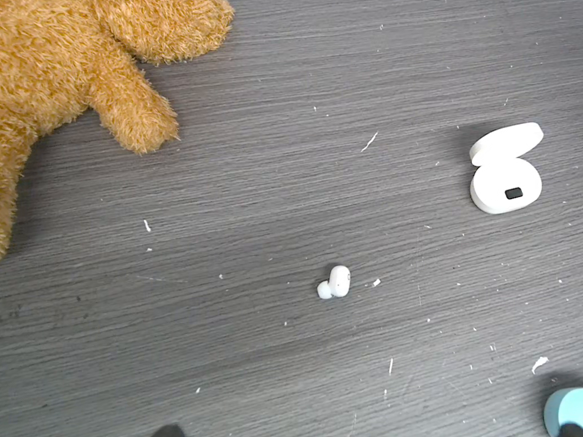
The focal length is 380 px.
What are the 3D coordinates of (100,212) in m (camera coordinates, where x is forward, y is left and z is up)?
(0.322, 0.138, 0.004)

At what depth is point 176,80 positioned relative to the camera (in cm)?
36.2

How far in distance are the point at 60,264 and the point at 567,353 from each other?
38.0cm

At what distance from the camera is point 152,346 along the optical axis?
0.283m

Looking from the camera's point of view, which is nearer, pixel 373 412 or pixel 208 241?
pixel 373 412

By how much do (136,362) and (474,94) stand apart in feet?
1.141

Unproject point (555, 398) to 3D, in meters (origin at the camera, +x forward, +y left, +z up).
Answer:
(0.229, -0.182, -0.117)

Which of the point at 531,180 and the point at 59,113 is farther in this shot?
the point at 59,113

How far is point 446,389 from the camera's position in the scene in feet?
0.828

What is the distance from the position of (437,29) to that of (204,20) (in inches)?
8.65

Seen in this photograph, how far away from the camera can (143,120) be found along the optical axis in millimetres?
309

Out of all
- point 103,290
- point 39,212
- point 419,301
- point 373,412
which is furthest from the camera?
point 39,212

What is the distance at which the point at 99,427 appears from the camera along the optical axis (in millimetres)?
268

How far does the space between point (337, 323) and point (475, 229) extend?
0.440 feet

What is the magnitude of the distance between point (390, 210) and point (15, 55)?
27.2 centimetres

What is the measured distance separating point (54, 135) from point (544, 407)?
0.423 meters

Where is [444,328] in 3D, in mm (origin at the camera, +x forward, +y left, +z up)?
(267, -116, -78)

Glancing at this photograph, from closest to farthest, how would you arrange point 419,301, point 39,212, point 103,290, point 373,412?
point 373,412
point 419,301
point 103,290
point 39,212

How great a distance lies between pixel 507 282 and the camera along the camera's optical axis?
0.898ft

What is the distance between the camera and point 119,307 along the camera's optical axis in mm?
295

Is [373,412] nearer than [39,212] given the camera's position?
Yes

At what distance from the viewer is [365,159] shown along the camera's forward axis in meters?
0.322

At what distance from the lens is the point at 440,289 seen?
0.910ft
